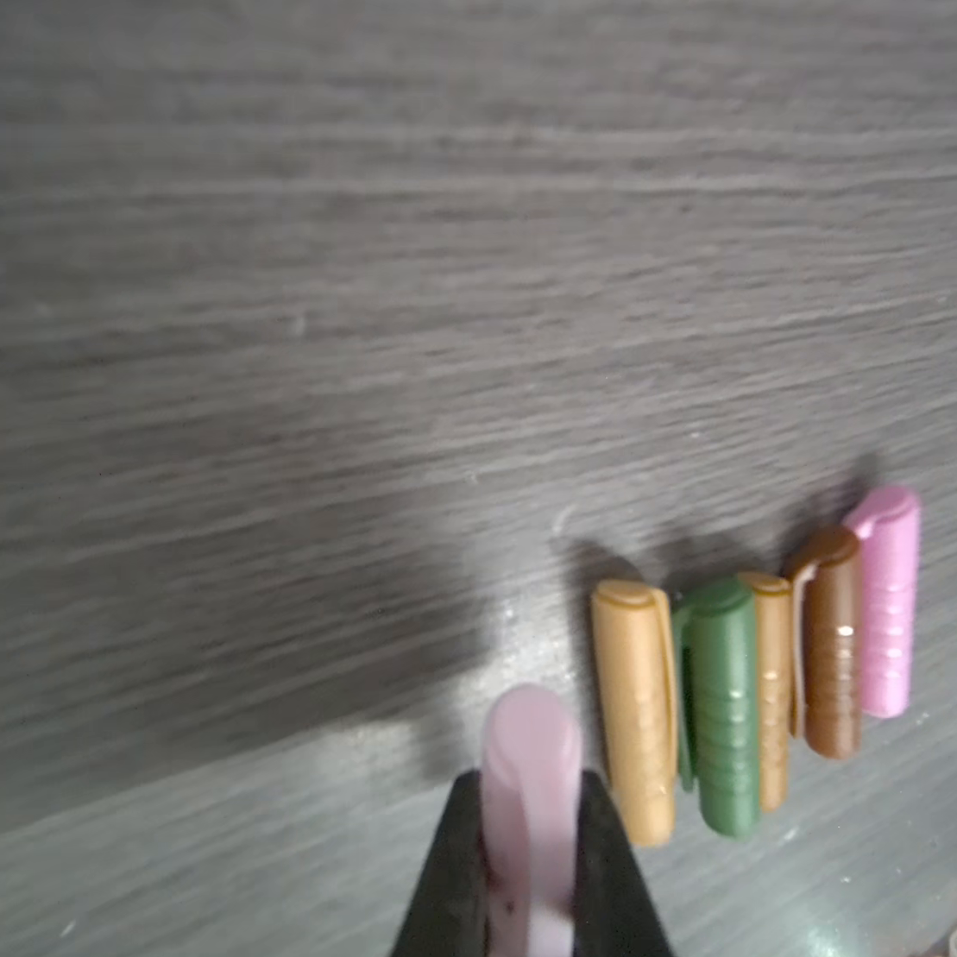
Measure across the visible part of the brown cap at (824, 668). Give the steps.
Real span ≈ 5.7 cm
Edges: (824, 528), (824, 755)
Span in pixels = 755 - 528 = 227 px
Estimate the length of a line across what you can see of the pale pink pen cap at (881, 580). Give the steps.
Real span ≈ 5.7 cm
Edges: (881, 487), (881, 716)
Span in pixels = 716 - 487 = 229 px
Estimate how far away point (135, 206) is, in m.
0.070
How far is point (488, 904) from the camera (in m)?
0.077
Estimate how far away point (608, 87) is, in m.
0.089
